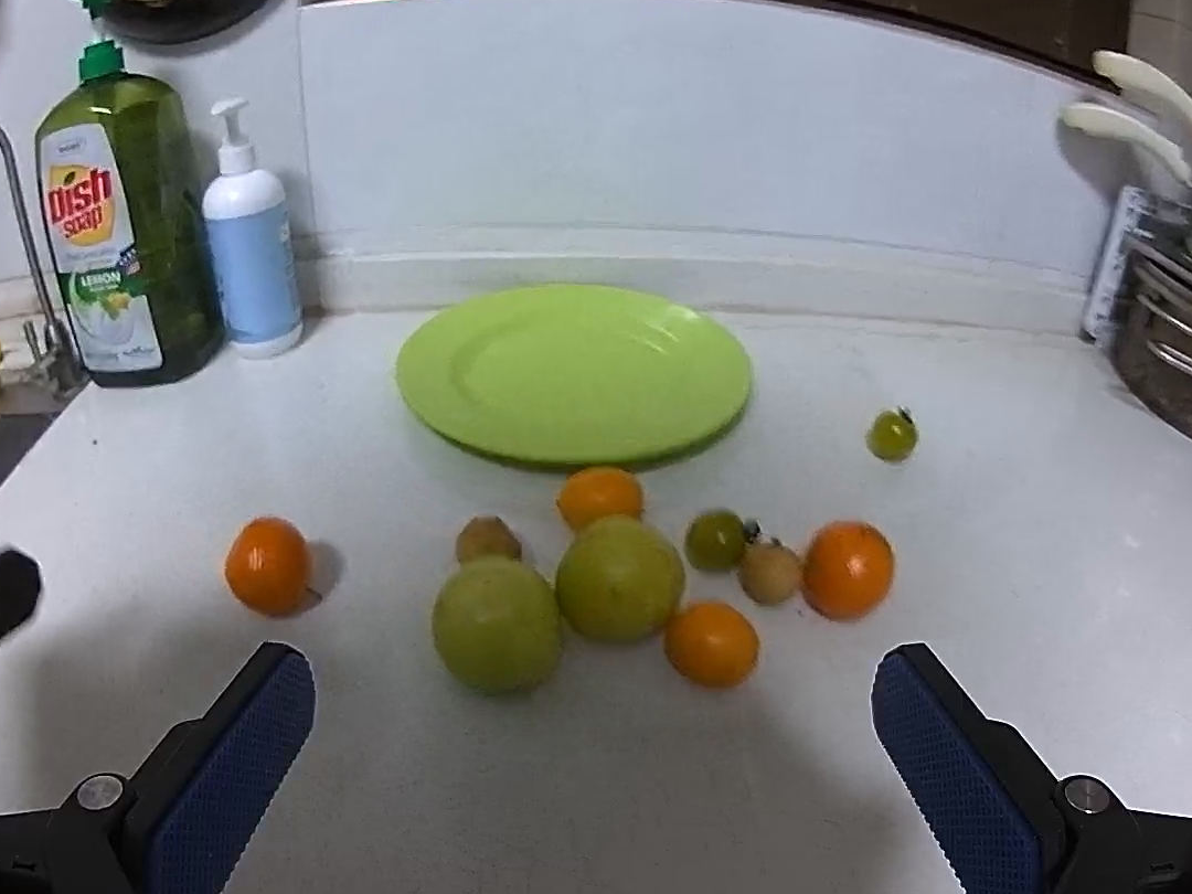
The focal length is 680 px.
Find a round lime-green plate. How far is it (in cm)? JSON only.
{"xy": [556, 375], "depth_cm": 42.5}
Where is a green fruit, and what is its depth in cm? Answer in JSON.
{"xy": [617, 584], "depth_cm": 24.0}
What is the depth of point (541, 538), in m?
0.314
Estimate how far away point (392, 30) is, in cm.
40.2
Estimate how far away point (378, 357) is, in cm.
45.3
